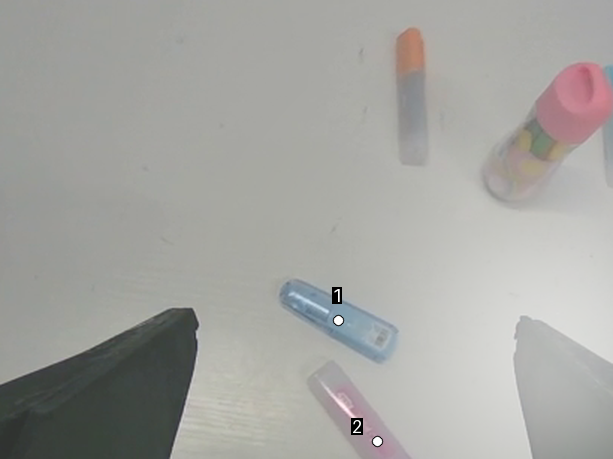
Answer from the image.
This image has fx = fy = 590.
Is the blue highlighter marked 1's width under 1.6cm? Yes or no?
No.
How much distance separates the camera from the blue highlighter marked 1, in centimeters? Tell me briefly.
Roughly 39.3cm from the viewpoint.
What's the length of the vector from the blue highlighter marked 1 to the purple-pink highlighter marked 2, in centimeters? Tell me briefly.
Approximately 8.2cm.
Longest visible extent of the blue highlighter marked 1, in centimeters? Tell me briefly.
close to 8.5cm
